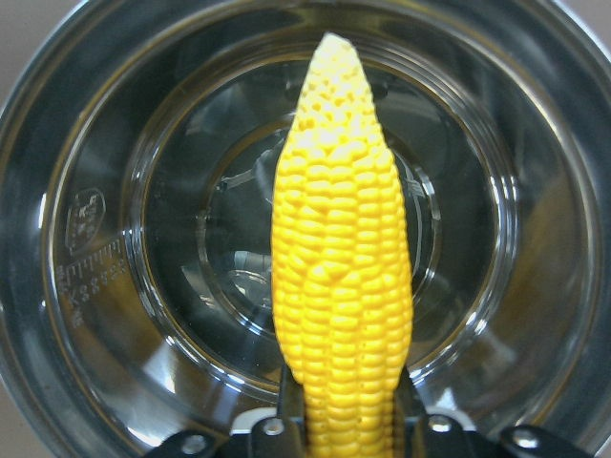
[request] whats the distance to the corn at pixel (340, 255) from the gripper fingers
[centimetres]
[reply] Approx. 6.2 centimetres
